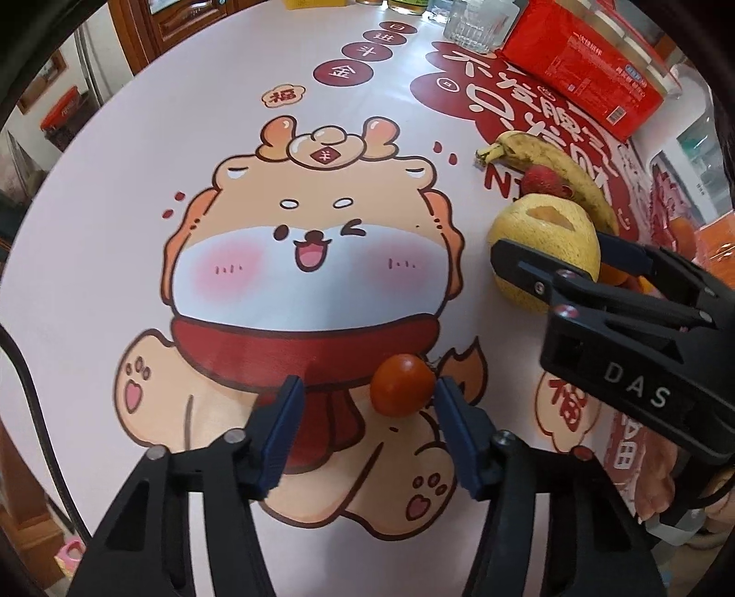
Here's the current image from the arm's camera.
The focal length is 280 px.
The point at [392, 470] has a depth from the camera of 13 cm.
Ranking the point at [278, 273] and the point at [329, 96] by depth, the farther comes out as the point at [329, 96].
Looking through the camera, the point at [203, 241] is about 14 cm away.
